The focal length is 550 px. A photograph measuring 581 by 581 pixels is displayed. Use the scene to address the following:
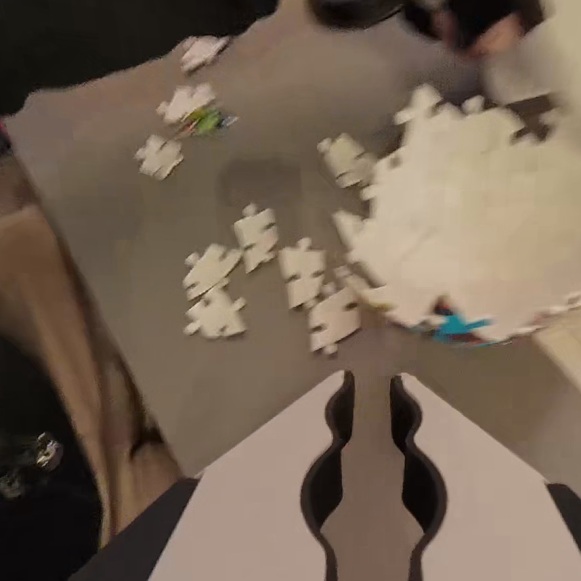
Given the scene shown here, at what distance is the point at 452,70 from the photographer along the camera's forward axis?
0.363 meters

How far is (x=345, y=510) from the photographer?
0.239m

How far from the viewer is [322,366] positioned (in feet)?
0.945

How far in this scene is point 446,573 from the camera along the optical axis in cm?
6.7

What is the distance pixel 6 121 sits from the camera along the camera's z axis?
533mm

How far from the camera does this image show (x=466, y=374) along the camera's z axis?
9.92 inches

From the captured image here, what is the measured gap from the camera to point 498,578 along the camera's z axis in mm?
65

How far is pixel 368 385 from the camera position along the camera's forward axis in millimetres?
271
